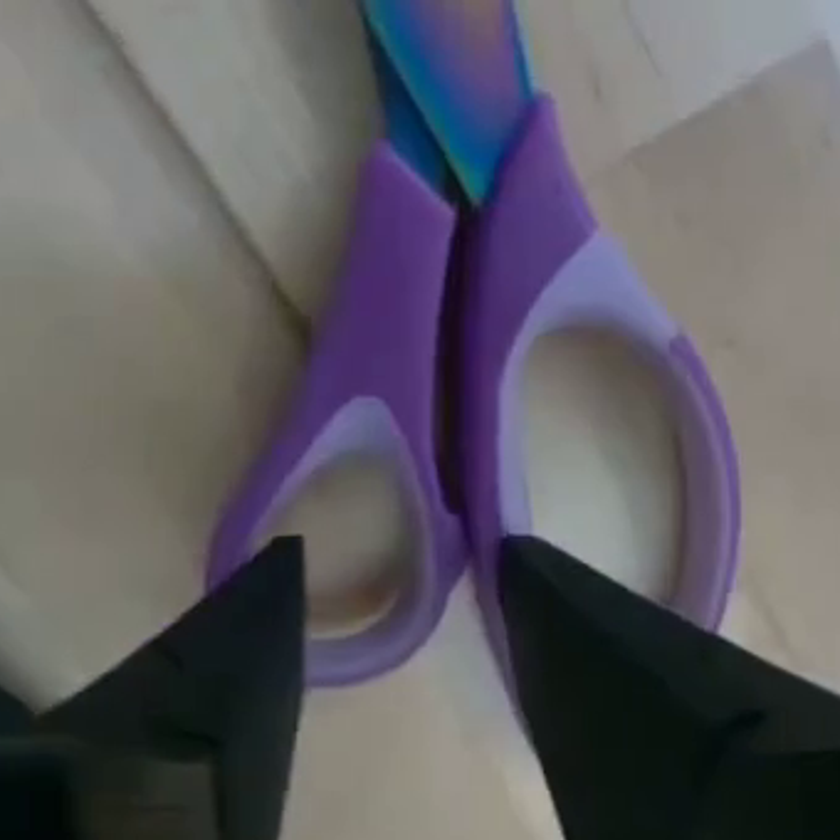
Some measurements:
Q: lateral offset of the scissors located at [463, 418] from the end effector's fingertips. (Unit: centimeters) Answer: right: 0.4
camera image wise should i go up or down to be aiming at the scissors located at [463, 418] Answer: up
